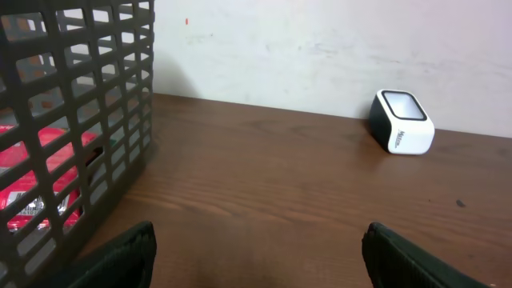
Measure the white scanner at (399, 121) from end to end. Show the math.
True span: about 12.0 cm
Edges: (368, 120), (432, 123)
Span in the image = sqrt((432 - 368)^2 + (123 - 120)^2) = 64 px
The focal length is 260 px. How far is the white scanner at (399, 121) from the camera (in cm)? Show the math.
Distance from the camera = focal length * true span / span in the image = 260 * 12.0 / 64 = 48.8 cm
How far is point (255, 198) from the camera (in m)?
0.350
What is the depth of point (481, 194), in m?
0.410
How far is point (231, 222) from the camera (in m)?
0.310
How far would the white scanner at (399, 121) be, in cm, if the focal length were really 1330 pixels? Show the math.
Distance from the camera = focal length * true span / span in the image = 1330 * 12.0 / 64 = 249.4 cm
